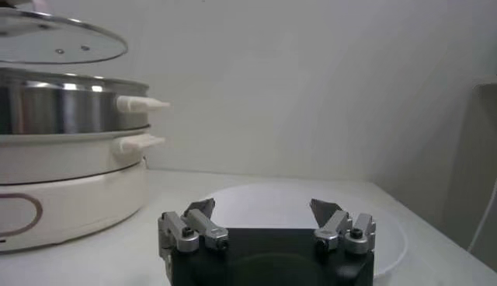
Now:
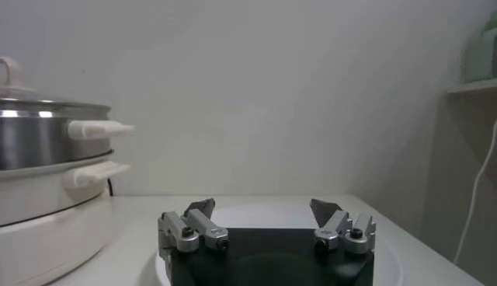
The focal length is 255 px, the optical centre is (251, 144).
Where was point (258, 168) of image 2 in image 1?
[280, 151]
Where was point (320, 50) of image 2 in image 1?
[348, 36]
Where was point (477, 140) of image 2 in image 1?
out of view
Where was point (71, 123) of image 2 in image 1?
[119, 98]
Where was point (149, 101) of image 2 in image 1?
[180, 82]
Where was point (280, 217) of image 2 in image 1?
[298, 197]
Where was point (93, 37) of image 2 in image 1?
[131, 20]
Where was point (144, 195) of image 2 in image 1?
[171, 170]
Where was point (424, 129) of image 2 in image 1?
[451, 121]
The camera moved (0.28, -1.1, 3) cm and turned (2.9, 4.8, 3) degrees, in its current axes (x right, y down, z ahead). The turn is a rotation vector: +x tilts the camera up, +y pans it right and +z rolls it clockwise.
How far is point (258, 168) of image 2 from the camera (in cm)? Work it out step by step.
Same point in image 1: (280, 151)
Lens distortion: small
Corrected for the turn = (280, 151) rotated by (-2.9, -4.8, -3) degrees = (259, 163)
Parallax in y = 163 - 168 = -5 px, too small to triangulate
Depth ≈ 68.6 cm
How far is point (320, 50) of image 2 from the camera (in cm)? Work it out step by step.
Same point in image 1: (348, 36)
Lens distortion: small
Corrected for the turn = (348, 36) rotated by (-2.9, -4.8, -3) degrees = (317, 49)
Parallax in x = 317 - 320 = -3 px, too small to triangulate
Depth ≈ 65.6 cm
